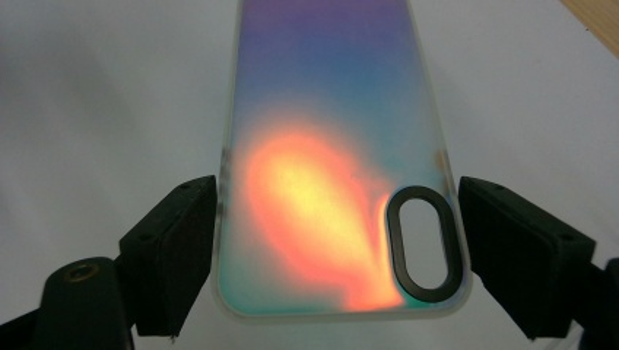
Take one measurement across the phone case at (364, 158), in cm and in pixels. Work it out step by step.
Real size ~ 6.3 cm
Edges: (222, 158), (446, 158)
Apparent size = 446 - 222 = 224 px
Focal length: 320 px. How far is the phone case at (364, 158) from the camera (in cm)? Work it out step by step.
Distance = focal length * real size / apparent size = 320 * 6.3 / 224 = 9.0 cm
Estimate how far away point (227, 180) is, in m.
0.09
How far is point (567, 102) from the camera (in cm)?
25.0
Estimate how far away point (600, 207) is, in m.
0.23
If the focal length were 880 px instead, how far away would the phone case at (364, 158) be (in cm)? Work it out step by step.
Distance = focal length * real size / apparent size = 880 * 6.3 / 224 = 24.8 cm
